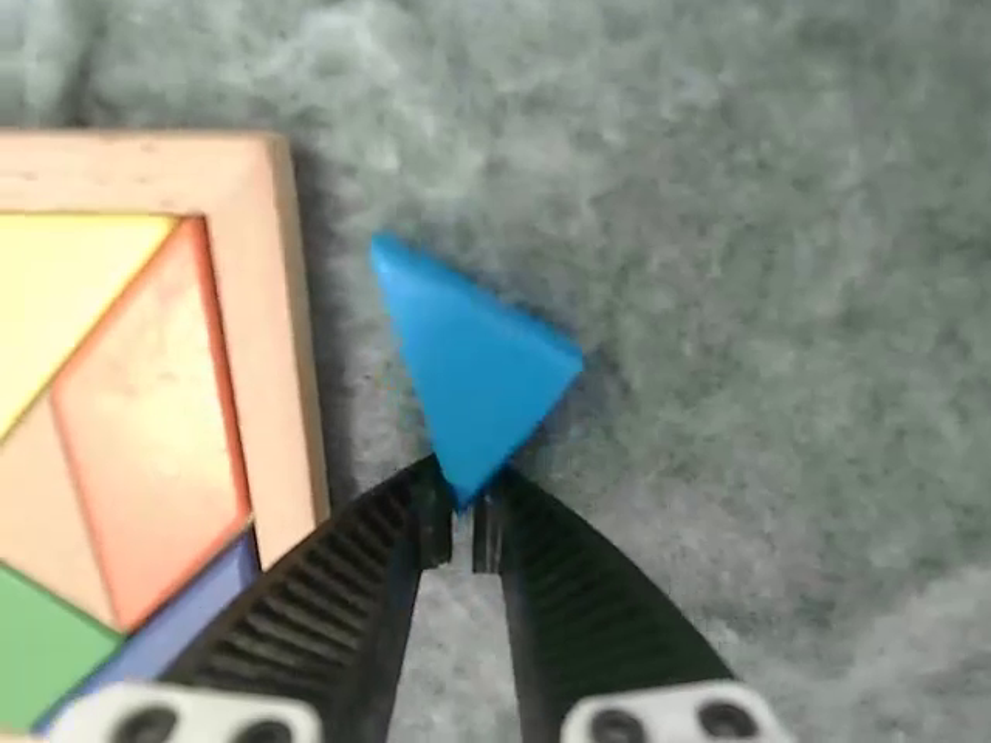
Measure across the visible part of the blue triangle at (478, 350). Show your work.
Real span: about 2.2 cm
Opposite edges: (409, 374), (548, 326)
Span in pixels = sqrt((548 - 409)^2 + (374 - 326)^2) = 147 px
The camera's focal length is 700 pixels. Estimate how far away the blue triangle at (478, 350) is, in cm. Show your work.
Distance from the camera = focal length * real span / span in pixels = 700 * 2.2 / 147 = 10.5 cm
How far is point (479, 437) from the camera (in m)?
0.108
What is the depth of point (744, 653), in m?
0.134
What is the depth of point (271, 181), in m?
0.093
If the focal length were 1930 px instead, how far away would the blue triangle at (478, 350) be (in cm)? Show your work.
Distance from the camera = focal length * real span / span in pixels = 1930 * 2.2 / 147 = 28.9 cm
